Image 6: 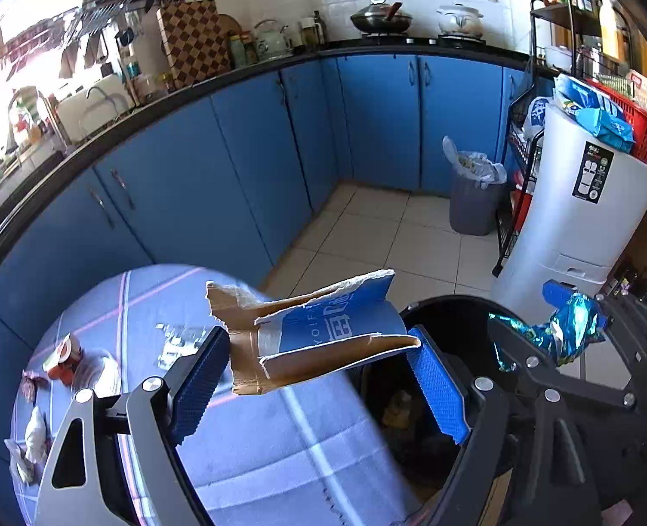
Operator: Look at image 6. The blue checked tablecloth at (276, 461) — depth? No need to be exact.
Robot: 0.14 metres.
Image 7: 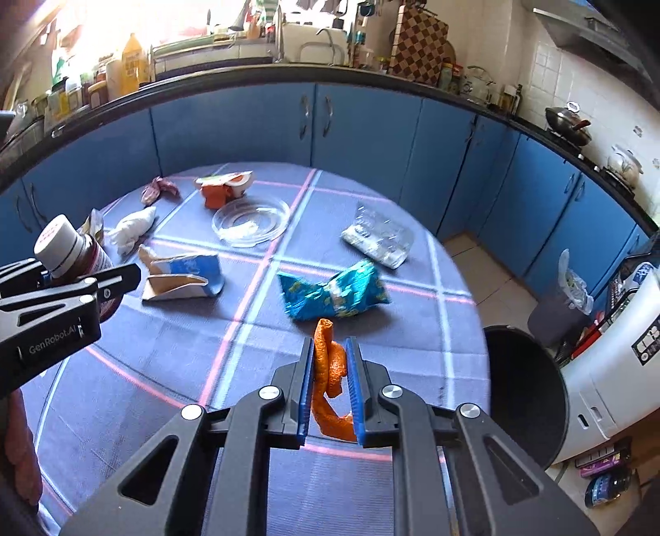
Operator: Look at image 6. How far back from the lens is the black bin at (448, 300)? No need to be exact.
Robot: 0.29 metres.
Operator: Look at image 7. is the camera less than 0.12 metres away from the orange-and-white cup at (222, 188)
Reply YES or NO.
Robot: NO.
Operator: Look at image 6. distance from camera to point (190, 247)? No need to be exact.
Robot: 0.67 metres.
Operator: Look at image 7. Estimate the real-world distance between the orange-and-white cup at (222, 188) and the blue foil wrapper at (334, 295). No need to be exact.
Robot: 0.21 metres.
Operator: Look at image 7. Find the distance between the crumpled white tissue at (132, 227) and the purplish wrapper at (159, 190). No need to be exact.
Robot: 0.12 metres.
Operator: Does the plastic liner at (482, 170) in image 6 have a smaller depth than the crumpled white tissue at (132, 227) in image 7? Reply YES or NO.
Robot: NO.
